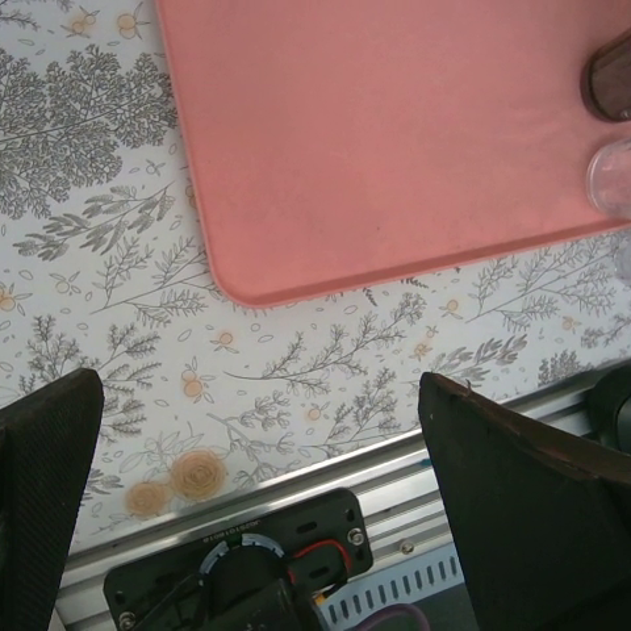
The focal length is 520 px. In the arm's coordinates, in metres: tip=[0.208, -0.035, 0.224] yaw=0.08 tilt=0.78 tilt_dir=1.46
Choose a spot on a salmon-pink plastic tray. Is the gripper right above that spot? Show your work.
Salmon-pink plastic tray: pixel (373, 141)
Going straight down, the gripper lands at: (205, 310)
Gap right in the picture ≈ 0.121 m
Gap up in the picture ≈ 0.120 m
Picture right, in the arm's axes = (cos(yaw), sin(yaw)) = (cos(0.08), sin(0.08)) = (0.997, 0.080)
Picture up, in the arm's axes = (-sin(yaw), cos(yaw)) = (-0.080, 0.997)
Move = gap right × picture right + gap up × picture up = 0.121 × (0.997, 0.080) + 0.120 × (-0.080, 0.997) = (0.111, 0.129) m
Target = tip + move = (0.208, -0.035) + (0.111, 0.129) = (0.319, 0.094) m
Length of the move = √(0.111² + 0.129²) = 0.170 m
Lined up (within 0.02 m)? 0.170 ≥ 0.02, so no
